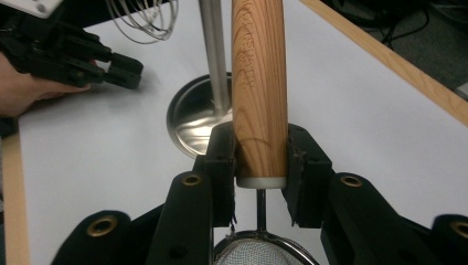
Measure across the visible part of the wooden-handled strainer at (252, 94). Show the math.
Real size ≈ 2.2 cm
Edge pixels: (232, 94), (286, 94)
Apparent size = 286 - 232 = 54 px
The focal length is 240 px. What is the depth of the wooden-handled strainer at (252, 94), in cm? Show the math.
Depth = focal length × real size / apparent size = 240 × 2.2 / 54 = 9.8 cm
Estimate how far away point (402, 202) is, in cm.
24.9
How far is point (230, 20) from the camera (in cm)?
42.6
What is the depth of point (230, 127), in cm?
10.4
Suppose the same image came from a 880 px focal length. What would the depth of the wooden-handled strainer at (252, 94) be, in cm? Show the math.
Depth = focal length × real size / apparent size = 880 × 2.2 / 54 = 35.9 cm
